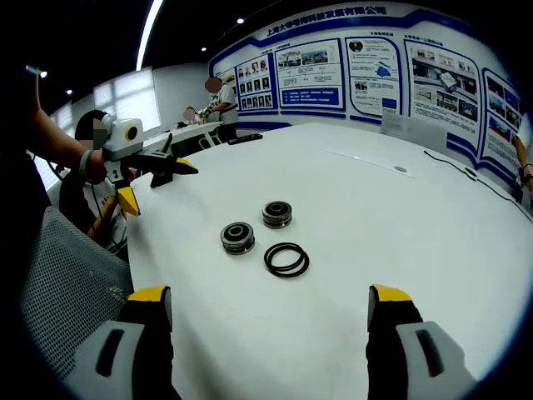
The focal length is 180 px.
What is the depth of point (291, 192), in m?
0.32
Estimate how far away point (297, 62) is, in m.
1.95
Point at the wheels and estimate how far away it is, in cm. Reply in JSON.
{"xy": [238, 237], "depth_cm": 20.2}
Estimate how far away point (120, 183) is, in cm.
18.4
